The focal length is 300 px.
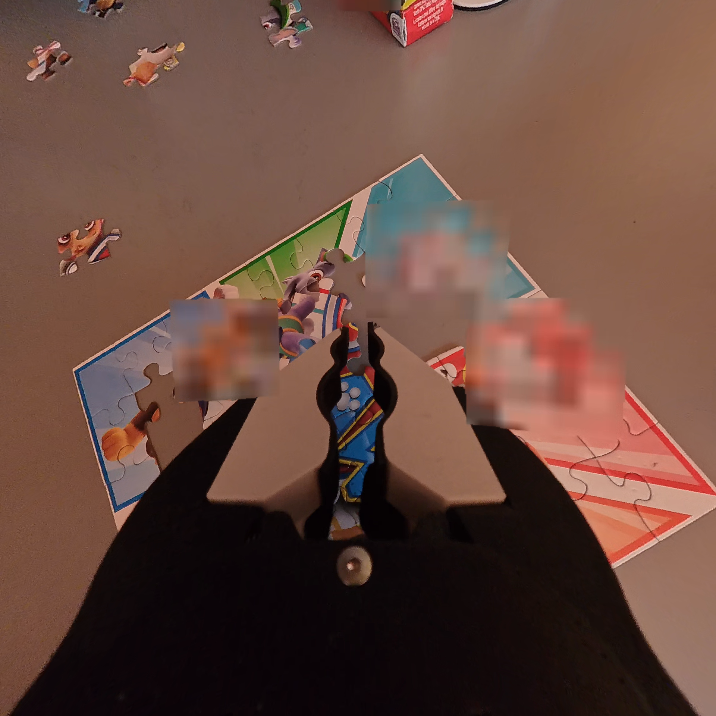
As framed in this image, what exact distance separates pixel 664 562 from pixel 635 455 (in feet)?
0.140

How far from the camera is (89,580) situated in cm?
16.2

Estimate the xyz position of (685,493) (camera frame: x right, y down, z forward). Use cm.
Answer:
(14.3, 5.9, 13.1)

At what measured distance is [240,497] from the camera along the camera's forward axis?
63 mm

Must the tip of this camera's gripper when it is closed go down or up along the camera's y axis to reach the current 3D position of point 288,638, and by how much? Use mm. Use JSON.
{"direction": "down", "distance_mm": 54}

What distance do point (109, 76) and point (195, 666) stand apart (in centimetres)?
40.6

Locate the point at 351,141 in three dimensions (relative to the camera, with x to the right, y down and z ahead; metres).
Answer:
(-0.005, -0.147, 0.204)

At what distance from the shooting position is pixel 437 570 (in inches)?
1.93

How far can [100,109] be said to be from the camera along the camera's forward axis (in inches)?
9.86

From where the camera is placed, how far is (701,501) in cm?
13.0

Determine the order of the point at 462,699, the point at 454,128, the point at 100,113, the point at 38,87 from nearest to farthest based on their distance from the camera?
the point at 462,699, the point at 454,128, the point at 100,113, the point at 38,87

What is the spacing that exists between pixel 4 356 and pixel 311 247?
0.735 feet

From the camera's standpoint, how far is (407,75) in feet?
0.688

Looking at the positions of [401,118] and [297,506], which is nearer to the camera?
[297,506]

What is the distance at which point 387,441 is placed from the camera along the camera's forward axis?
7.6 cm

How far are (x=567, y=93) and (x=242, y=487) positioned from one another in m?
0.275

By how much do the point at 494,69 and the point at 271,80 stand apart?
0.160 metres

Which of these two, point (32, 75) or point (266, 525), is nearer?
point (266, 525)

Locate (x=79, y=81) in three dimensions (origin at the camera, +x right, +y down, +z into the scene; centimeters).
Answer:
(-24.3, -24.2, 26.3)

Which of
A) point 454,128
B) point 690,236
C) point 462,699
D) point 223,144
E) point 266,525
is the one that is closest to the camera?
point 462,699

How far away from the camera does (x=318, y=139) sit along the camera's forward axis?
209mm

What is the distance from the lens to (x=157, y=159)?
0.228 meters

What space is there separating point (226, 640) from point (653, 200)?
250 mm

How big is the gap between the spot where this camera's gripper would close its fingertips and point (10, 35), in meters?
0.478

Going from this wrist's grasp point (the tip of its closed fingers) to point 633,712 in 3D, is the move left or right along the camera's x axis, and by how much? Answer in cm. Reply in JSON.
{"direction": "right", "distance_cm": 3.3}

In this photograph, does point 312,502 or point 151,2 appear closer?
point 312,502

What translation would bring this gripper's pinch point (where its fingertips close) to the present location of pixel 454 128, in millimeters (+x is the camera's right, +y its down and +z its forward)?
(62, -133, 41)
